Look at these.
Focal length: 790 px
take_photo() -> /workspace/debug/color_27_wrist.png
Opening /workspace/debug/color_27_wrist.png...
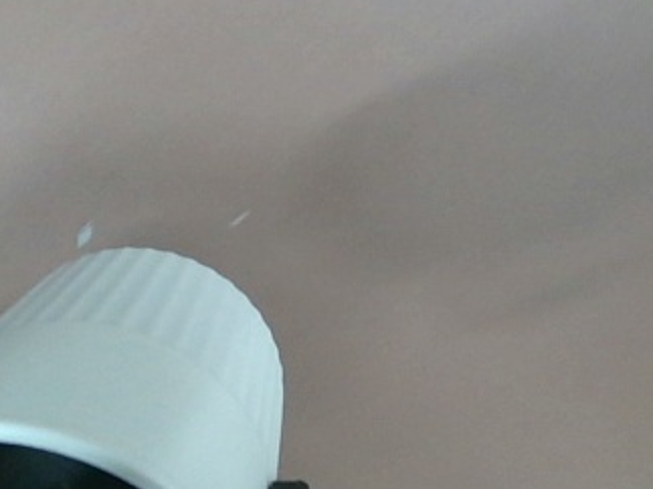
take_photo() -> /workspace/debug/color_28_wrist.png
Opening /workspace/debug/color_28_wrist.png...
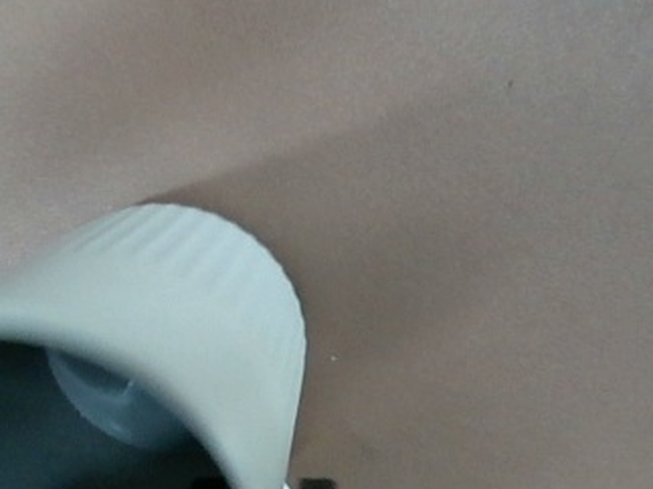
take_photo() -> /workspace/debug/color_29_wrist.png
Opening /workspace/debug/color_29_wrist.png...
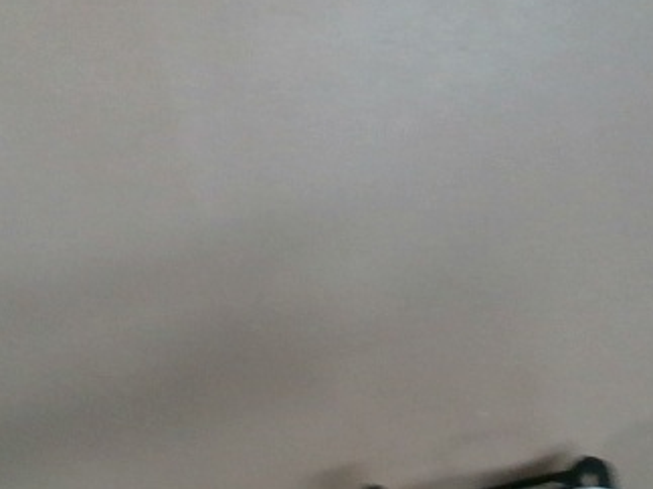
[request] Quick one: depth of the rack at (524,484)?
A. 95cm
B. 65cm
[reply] B.
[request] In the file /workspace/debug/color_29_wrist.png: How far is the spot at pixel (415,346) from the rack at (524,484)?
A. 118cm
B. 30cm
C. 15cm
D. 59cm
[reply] C.
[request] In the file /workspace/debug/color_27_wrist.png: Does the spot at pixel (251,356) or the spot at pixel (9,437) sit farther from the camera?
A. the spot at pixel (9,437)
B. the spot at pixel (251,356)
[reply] B.
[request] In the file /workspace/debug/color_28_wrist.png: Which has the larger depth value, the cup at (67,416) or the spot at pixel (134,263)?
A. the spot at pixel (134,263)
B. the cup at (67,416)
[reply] B.
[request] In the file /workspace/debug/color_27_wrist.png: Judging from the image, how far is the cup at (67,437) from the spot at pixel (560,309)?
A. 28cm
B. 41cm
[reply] A.
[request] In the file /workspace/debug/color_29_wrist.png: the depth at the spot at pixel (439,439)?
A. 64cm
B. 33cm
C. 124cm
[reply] A.
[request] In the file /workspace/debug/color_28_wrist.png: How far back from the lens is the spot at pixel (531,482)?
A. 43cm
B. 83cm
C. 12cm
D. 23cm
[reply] D.
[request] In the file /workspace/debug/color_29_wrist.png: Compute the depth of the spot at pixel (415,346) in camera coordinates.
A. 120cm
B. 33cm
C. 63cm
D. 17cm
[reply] C.
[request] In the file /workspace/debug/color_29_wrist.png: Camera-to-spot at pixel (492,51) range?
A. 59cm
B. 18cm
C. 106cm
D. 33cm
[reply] A.
